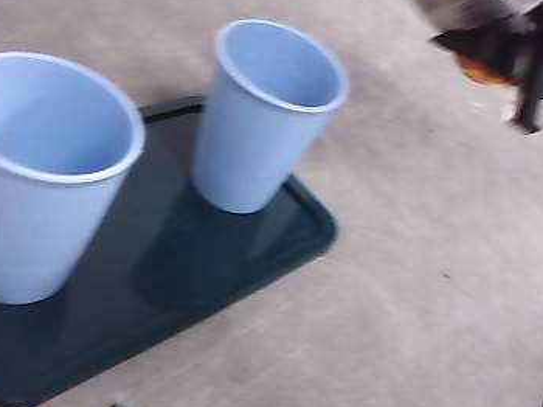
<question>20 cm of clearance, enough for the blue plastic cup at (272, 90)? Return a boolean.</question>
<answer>True</answer>
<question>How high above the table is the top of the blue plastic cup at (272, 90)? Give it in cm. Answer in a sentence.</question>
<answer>Its top is 11.1 cm up.</answer>
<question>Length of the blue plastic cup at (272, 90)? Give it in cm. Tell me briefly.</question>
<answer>around 12.3 cm</answer>
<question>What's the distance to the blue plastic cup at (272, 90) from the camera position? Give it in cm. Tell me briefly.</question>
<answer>Roughly 48.0 cm.</answer>
